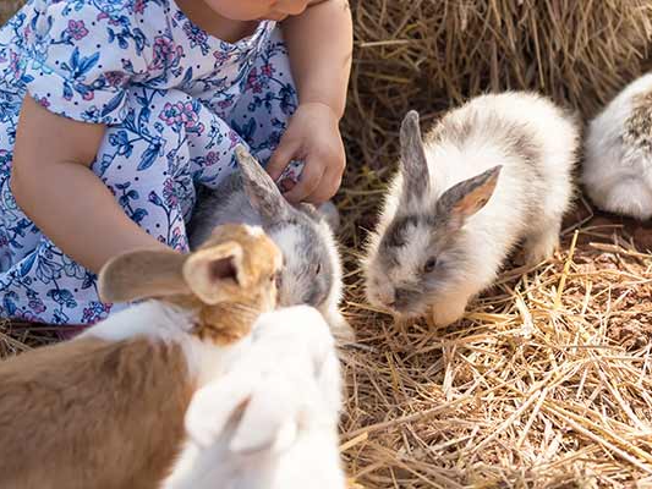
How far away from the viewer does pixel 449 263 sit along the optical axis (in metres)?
2.62

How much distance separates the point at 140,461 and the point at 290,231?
0.89 metres

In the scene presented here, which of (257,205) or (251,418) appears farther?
(257,205)

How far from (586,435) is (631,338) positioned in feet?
1.52

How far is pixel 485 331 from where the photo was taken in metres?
2.71

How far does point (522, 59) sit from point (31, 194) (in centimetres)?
193

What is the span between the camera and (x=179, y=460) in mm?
1767

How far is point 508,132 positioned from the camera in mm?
2942

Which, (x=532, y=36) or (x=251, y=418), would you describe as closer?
(x=251, y=418)

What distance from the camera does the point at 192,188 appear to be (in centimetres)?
266

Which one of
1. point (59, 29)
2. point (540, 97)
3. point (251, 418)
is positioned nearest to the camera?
point (251, 418)

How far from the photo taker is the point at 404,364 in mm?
2607

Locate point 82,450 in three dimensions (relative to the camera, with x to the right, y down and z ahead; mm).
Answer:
(-441, 373, 1657)

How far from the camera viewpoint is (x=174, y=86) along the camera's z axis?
251 centimetres

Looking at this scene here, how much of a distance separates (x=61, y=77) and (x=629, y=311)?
68.6 inches

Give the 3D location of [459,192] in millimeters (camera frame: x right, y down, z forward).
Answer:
(370, -144, 2529)

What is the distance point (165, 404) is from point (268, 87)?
137 centimetres

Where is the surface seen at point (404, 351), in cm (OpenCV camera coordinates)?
(23, 31, 266)

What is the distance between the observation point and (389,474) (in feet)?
7.10

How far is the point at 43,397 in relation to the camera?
1.67m

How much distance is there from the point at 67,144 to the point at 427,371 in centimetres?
115

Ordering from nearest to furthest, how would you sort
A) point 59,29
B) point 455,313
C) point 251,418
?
1. point 251,418
2. point 59,29
3. point 455,313
